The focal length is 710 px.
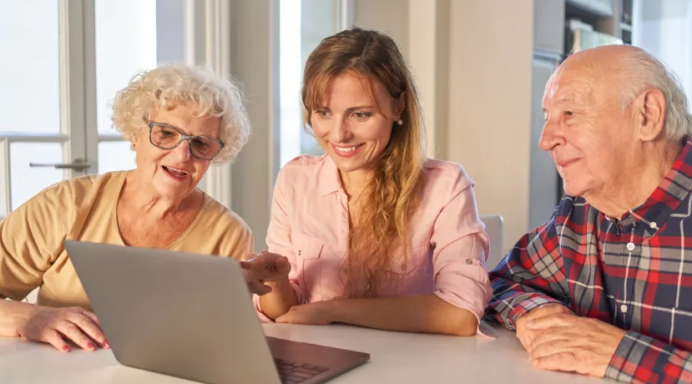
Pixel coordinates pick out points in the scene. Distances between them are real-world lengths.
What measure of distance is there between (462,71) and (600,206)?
10.1ft

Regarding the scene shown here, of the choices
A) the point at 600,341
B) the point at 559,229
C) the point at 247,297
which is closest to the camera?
the point at 247,297

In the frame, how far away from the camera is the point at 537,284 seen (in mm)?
1482

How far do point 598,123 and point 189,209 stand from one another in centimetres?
102

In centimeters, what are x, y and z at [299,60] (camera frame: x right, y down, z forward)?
(-23, -65, 350)

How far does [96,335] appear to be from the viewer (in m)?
1.24

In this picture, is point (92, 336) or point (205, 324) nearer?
point (205, 324)

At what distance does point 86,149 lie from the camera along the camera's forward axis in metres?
2.71

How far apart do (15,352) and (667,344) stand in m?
1.10

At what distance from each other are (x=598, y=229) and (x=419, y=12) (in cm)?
310

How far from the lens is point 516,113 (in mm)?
4092

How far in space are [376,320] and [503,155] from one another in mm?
2965

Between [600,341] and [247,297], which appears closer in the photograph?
[247,297]

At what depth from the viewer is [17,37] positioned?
2.51 meters

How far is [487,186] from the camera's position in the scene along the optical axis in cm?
428

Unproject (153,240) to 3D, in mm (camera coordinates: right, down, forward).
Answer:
(-473, 120, 1748)

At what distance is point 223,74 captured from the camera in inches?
119

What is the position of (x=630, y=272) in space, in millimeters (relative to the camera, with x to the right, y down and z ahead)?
(524, 148, 1297)

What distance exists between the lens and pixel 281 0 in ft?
11.1

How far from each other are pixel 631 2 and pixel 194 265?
535 centimetres

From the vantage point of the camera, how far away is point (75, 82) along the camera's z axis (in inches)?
104

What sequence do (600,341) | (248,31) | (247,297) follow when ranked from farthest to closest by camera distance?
(248,31) > (600,341) > (247,297)
